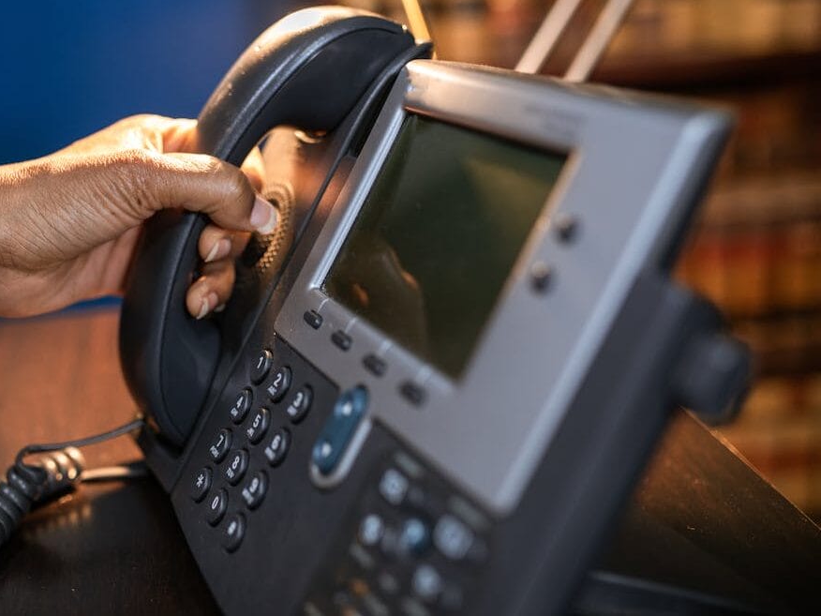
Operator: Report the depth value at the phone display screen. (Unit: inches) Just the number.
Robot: 22.0
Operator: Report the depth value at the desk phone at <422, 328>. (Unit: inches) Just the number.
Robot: 21.4
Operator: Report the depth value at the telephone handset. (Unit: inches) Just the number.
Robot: 28.0
